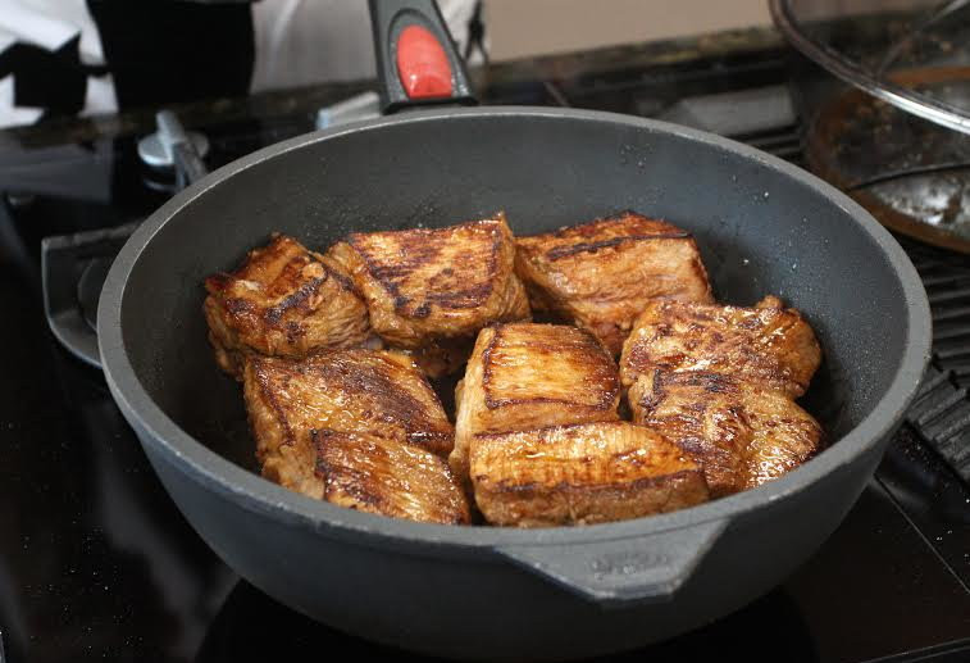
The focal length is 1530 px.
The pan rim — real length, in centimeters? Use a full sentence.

The length of the pan rim is about 26.4 cm.

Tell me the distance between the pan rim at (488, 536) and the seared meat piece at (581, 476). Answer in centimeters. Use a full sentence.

The actual distance between the pan rim at (488, 536) and the seared meat piece at (581, 476) is close to 8.5 cm.

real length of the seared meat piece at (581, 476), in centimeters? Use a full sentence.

From one end to the other, the seared meat piece at (581, 476) is roughly 8.1 cm.

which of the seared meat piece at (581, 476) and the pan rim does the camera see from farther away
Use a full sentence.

Of the seared meat piece at (581, 476) and the pan rim, the more distant from the viewpoint is the seared meat piece.

